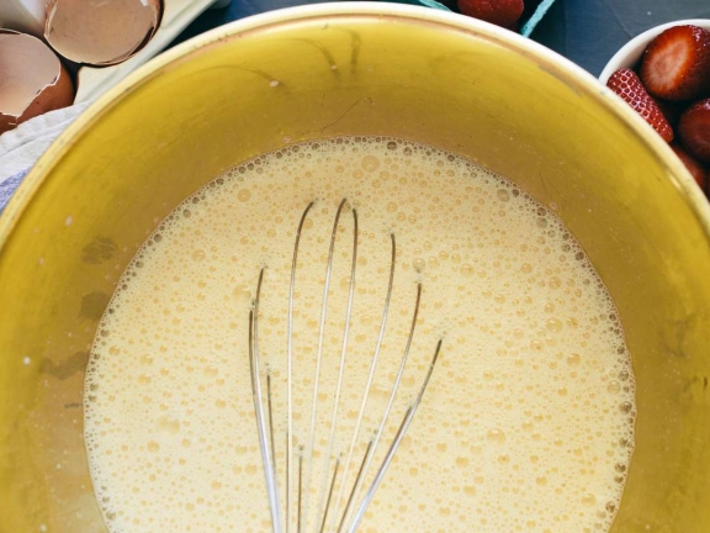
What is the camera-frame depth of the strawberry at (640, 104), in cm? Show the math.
Opposite edges: (609, 76), (674, 137)
True size across the view ≈ 3.6 cm
Size in pixels = √((674 − 609)² + (137 − 76)²) = 89 px
Focal length ≈ 1240 px
Depth = focal length × true size ÷ size in pixels = 1240 × 3.6 ÷ 89 = 50.2 cm
